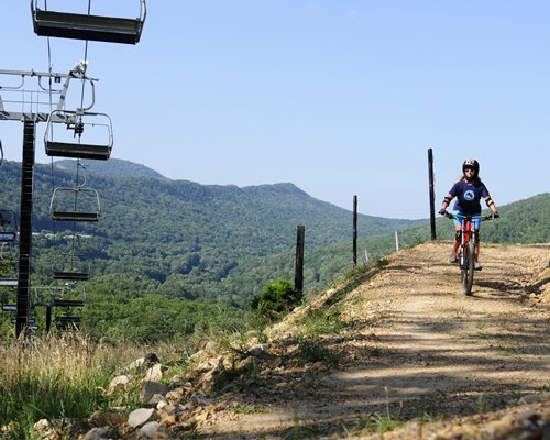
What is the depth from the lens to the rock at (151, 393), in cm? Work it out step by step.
Edges: (139, 392), (166, 392)
True size across the line of sight ≈ 26.7 cm
Size in pixels = 166 - 139 = 27 px
Focal length ≈ 840 px
Depth = focal length · true size / size in pixels = 840 · 26.7 / 27 = 830.7 cm
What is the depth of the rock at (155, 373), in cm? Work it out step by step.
Edges: (146, 371), (165, 371)
True size across the line of sight ≈ 23.6 cm
Size in pixels = 165 - 146 = 19 px
Depth = focal length · true size / size in pixels = 840 · 23.6 / 19 = 1043.4 cm
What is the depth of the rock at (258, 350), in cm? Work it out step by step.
Edges: (248, 351), (268, 349)
True size across the line of sight ≈ 21.6 cm
Size in pixels = √((268 - 248)² + (351 - 349)²) = 20 px
Depth = focal length · true size / size in pixels = 840 · 21.6 / 20 = 907.2 cm
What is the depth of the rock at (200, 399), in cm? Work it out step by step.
Edges: (191, 396), (211, 404)
True size across the line of sight ≈ 19.8 cm
Size in pixels = √((211 - 191)² + (404 - 396)²) = 22 px
Depth = focal length · true size / size in pixels = 840 · 19.8 / 22 = 756.0 cm
